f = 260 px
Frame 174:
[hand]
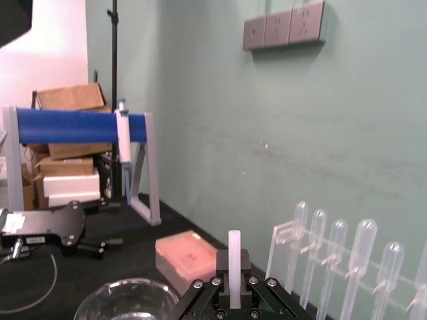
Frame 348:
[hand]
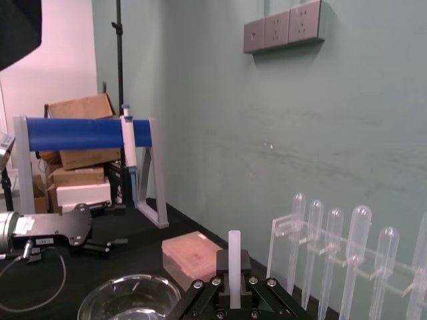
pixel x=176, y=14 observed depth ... 119.0 centimetres.
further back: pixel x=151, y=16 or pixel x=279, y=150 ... Pixel x=151, y=16.
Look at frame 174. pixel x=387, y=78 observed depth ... 55.3 centimetres.
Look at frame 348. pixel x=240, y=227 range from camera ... 99.3 centimetres.
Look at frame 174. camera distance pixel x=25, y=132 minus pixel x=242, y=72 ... -38.7 centimetres.
